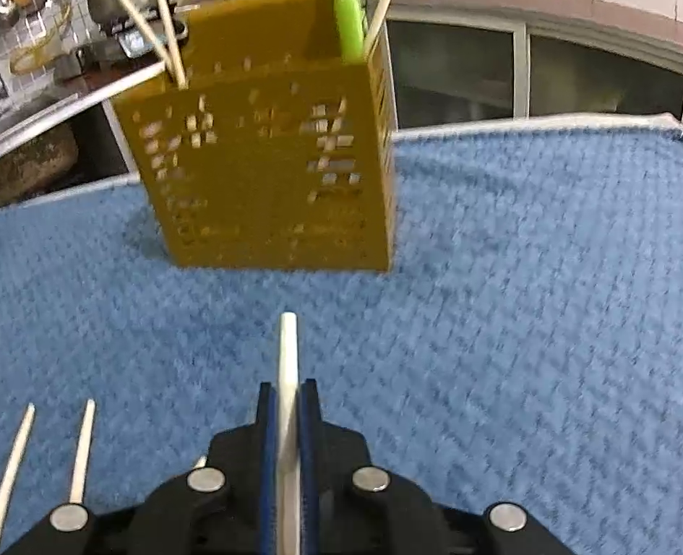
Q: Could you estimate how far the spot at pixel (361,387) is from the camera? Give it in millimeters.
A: I'd say 214 millimeters.
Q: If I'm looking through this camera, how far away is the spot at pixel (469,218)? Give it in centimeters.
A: Around 30.5 centimeters.
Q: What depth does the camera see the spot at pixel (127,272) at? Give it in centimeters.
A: 30.8 centimeters from the camera.
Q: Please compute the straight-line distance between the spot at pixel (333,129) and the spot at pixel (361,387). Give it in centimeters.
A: They're about 13.0 centimeters apart.
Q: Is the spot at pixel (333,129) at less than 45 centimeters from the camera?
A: yes
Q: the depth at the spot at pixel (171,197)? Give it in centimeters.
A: Its depth is about 26.4 centimeters.
